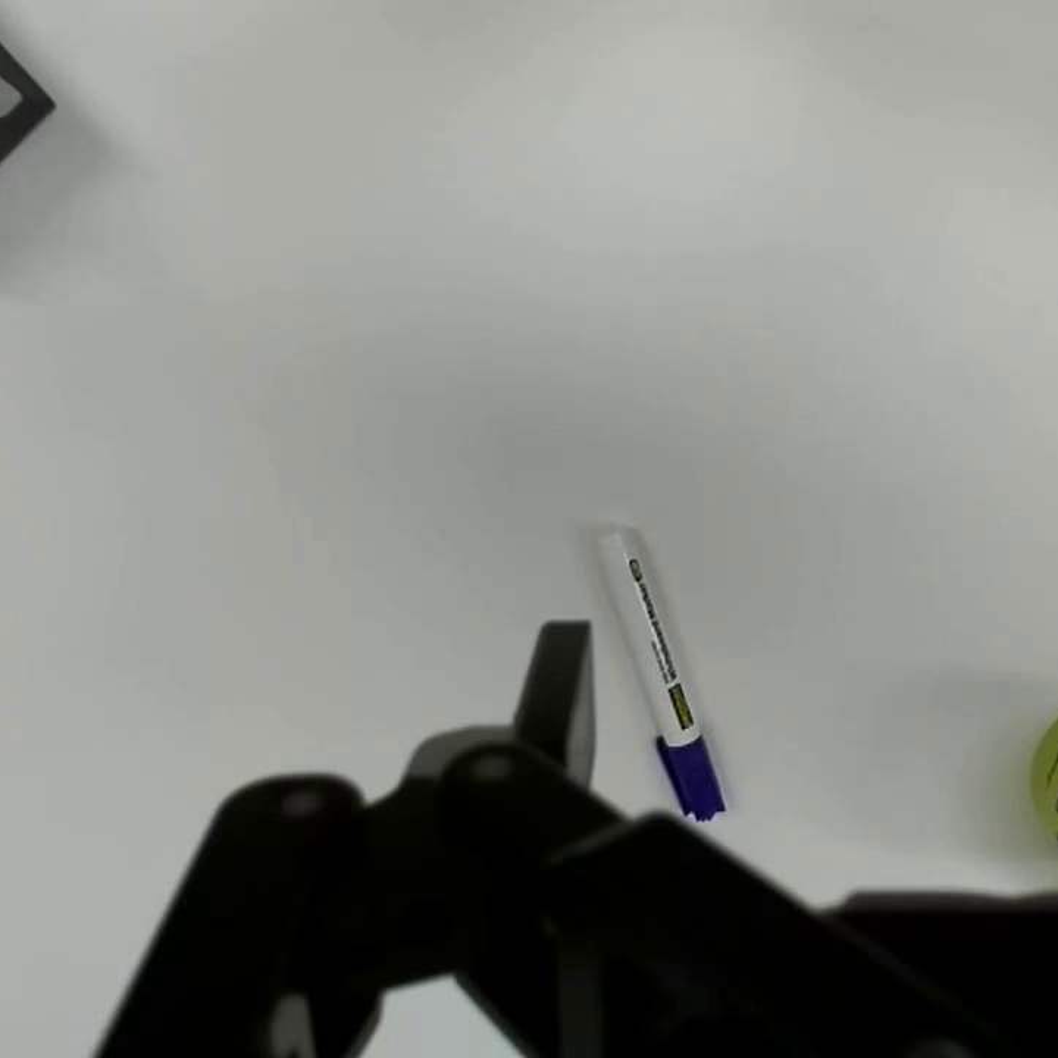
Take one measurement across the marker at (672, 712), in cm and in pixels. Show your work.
Real span ≈ 13.2 cm
Edge pixels: (619, 528), (704, 820)
Span in pixels = √((704 - 619)² + (820 - 528)²) = 304 px
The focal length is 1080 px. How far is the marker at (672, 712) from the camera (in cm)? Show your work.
Distance = focal length · real span / span in pixels = 1080 · 13.2 / 304 = 46.9 cm
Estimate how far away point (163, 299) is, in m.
0.41
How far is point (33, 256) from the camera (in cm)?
40.4
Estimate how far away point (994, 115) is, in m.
0.39
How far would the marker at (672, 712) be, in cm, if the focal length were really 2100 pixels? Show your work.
Distance = focal length · real span / span in pixels = 2100 · 13.2 / 304 = 91.2 cm
